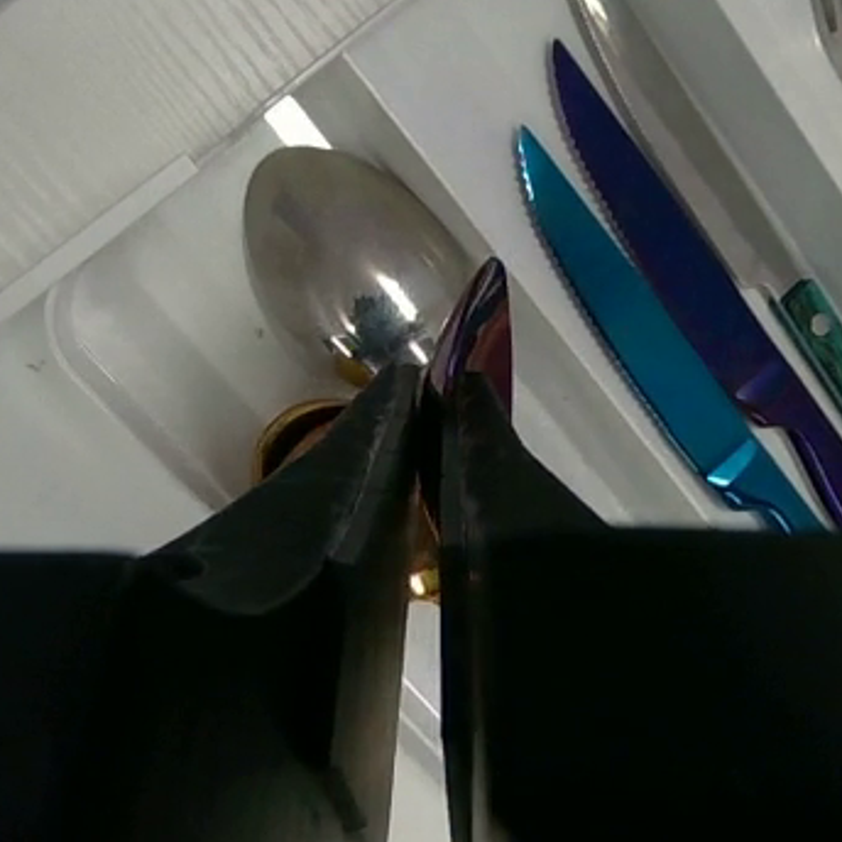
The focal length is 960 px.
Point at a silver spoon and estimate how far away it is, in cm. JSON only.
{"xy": [331, 248], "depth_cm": 21.8}
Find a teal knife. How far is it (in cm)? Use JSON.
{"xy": [644, 329], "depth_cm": 24.5}
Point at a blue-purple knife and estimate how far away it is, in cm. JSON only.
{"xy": [669, 231], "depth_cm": 24.7}
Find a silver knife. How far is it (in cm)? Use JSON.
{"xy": [632, 72], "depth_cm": 24.1}
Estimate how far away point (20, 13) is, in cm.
20.2
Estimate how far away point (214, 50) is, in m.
0.214
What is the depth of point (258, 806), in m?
0.062
